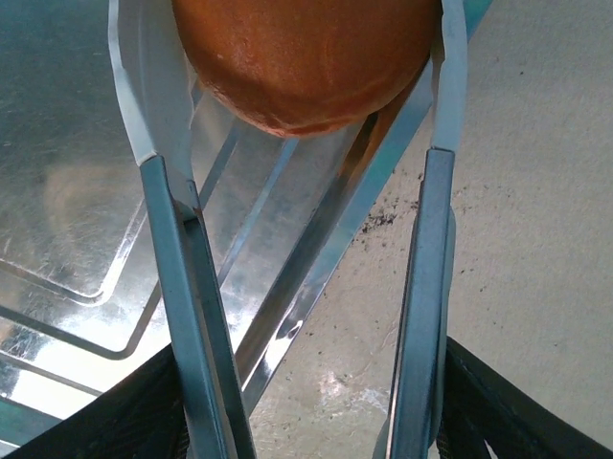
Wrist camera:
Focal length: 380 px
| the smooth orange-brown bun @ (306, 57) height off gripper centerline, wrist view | 0.066 metres up |
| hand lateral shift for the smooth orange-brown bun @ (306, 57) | 0.002 metres to the left |
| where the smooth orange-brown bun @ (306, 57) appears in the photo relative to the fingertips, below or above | above |
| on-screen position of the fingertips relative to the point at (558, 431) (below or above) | above |
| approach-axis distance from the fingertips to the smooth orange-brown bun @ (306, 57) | 0.051 metres |
